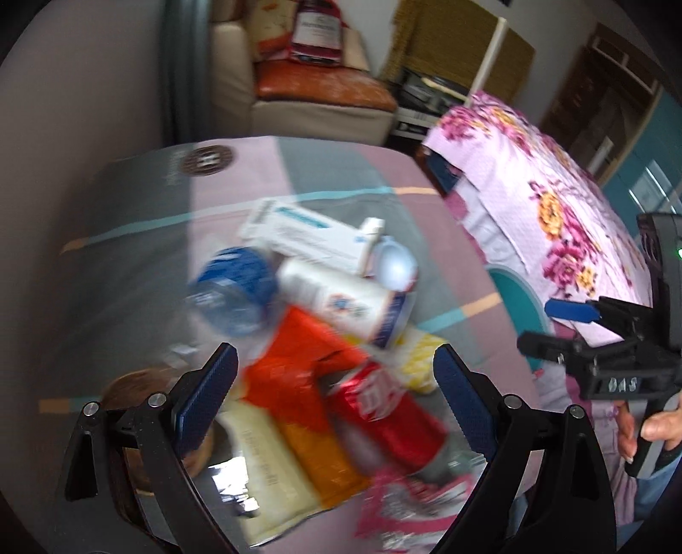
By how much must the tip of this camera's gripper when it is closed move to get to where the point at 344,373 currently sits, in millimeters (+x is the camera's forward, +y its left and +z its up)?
(47, -8, -34)

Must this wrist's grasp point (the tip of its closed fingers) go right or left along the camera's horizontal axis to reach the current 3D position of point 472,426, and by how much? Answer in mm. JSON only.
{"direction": "right", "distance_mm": 47}

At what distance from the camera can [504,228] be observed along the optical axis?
0.57m

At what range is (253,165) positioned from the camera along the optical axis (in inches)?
13.59

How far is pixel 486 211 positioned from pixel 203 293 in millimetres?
706

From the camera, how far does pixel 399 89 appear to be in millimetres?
1477

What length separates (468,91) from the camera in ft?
4.21

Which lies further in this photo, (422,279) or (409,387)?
(422,279)

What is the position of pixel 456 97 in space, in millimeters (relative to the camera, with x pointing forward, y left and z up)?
(1215, -765, 1118)

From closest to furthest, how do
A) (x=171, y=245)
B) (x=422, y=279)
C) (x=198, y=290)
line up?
(x=198, y=290), (x=171, y=245), (x=422, y=279)

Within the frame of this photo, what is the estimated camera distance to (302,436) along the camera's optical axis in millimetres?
169

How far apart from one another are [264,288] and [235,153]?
0.905ft

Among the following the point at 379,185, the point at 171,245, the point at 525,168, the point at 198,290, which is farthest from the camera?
the point at 525,168

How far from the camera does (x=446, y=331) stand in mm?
270

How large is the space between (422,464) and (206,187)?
38.1cm

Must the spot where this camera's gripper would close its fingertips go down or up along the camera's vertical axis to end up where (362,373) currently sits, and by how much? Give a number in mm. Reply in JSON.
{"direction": "down", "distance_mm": 31}

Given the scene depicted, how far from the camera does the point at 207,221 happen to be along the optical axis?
0.901 ft

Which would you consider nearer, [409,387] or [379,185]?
[409,387]

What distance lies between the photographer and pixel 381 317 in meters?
0.20

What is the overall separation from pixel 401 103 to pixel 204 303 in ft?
5.43

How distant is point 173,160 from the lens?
32.0cm

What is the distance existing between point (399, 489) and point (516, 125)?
1.05 metres

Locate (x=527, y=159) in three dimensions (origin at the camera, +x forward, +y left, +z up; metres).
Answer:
(0.541, -0.554, 0.337)

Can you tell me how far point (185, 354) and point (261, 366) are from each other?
8.8cm

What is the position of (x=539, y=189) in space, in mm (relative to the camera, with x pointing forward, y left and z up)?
(477, -515, 220)

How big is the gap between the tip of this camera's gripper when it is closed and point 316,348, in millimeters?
63

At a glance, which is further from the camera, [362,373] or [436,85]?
[436,85]
